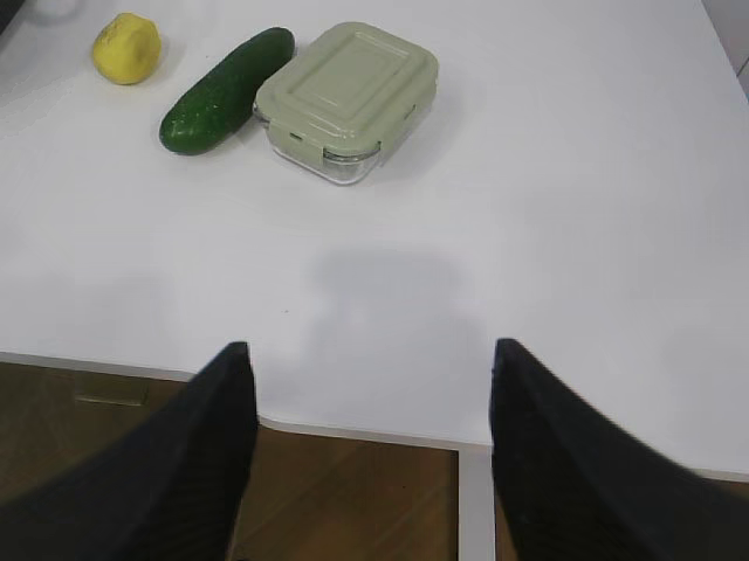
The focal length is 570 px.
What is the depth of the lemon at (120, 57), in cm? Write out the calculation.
Physical size ≈ 6.1 cm
Edge pixels: (103, 75), (154, 24)
Apparent size = √((154 - 103)² + (75 - 24)²) = 72 px
Distance = focal length × physical size / apparent size = 570 × 6.1 / 72 = 48.3 cm
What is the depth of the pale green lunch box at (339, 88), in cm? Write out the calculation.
Physical size ≈ 10.3 cm
Edge pixels: (303, 52), (396, 145)
Apparent size = √((396 - 303)² + (145 - 52)²) = 132 px
Distance = focal length × physical size / apparent size = 570 × 10.3 / 132 = 44.5 cm
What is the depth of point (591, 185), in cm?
46.6
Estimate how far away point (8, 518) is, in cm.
6.2
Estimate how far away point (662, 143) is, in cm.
50.1
